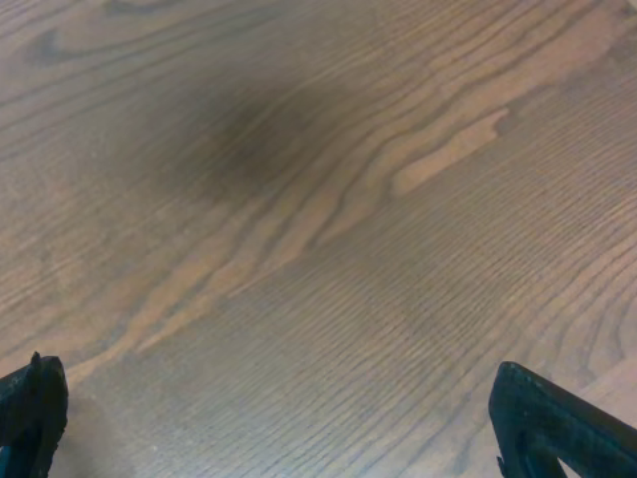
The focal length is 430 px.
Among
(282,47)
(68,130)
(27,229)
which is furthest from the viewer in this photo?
(282,47)

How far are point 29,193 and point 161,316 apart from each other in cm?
14.8

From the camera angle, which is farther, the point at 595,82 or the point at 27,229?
the point at 595,82

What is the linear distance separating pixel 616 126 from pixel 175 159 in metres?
0.360

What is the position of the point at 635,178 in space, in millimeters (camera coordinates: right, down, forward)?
(248, -48, 362)

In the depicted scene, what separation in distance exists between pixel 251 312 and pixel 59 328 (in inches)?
5.57

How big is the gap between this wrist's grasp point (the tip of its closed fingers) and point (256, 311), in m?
0.221

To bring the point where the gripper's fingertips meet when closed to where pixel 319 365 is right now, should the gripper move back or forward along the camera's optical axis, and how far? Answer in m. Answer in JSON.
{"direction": "forward", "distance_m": 0.211}

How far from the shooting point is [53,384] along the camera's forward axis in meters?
0.086

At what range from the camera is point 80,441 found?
280 millimetres

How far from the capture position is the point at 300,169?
0.343 meters

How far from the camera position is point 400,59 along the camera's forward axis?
377 millimetres

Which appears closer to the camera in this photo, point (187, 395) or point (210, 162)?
point (187, 395)

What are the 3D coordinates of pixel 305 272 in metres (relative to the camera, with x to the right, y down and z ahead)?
(-0.010, 0.025, 0.321)

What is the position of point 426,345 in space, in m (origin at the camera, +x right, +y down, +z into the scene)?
(0.076, 0.076, 0.315)

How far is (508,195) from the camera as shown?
350mm

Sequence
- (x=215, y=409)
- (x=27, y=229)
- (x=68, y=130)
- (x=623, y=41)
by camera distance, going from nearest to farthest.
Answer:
(x=215, y=409) < (x=27, y=229) < (x=68, y=130) < (x=623, y=41)

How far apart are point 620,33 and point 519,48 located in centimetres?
9.0

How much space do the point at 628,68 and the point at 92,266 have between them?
0.471 m

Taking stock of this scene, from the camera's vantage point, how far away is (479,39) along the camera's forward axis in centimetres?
38.8

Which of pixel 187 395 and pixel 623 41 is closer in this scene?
pixel 187 395

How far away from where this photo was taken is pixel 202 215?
1.072 feet

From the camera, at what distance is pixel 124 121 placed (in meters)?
0.342

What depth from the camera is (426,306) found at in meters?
0.322

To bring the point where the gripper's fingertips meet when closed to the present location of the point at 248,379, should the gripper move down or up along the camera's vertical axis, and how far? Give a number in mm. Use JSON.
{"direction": "down", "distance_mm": 64}

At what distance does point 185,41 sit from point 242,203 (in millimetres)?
160

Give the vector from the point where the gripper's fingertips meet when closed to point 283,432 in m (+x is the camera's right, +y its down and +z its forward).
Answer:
(-0.015, 0.097, 0.198)
